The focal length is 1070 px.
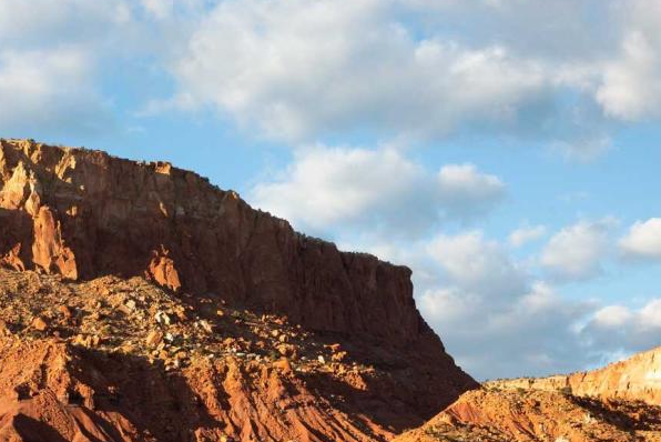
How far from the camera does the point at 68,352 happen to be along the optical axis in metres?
73.4

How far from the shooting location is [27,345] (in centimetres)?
7410

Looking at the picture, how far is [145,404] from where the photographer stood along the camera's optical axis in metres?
75.0

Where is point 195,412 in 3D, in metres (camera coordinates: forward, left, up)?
(75.63, 9.72, -13.81)

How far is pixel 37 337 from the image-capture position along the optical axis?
251ft

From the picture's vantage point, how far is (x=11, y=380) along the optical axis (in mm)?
71277

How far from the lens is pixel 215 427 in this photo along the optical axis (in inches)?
2950

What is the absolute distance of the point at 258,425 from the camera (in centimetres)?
7523

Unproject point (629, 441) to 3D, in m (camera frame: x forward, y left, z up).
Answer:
(70.08, -19.39, -14.39)

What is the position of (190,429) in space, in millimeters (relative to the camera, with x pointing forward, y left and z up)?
(73973, 9911, -14707)

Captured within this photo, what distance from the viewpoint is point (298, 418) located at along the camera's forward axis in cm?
7654

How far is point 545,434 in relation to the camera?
72086mm
